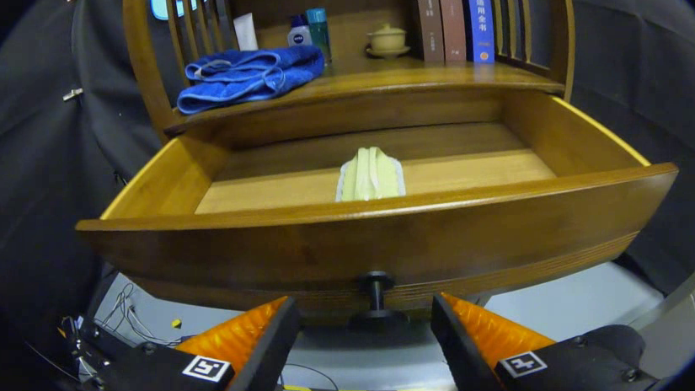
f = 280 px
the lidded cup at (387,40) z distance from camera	17 in.
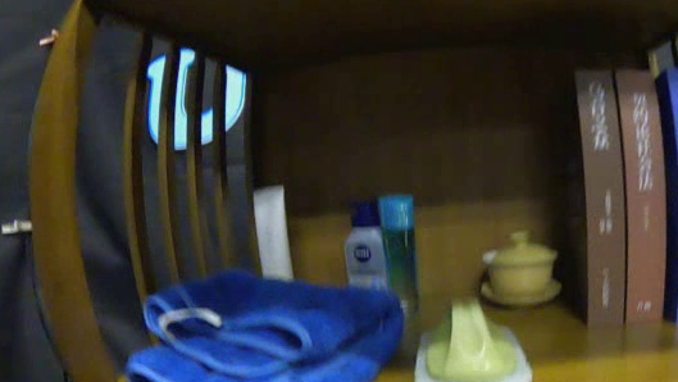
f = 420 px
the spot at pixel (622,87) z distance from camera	12 in.
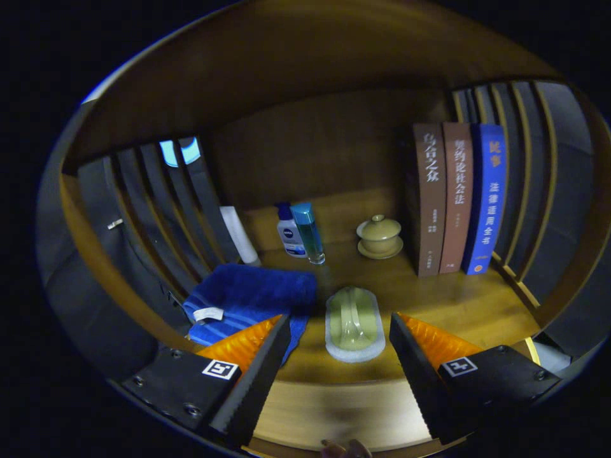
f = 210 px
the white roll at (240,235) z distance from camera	17 in.
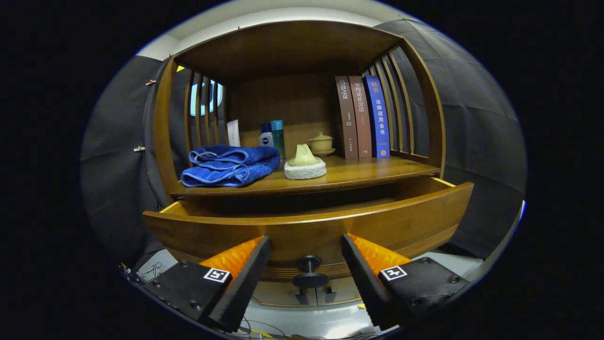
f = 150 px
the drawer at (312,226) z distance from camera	5 in.
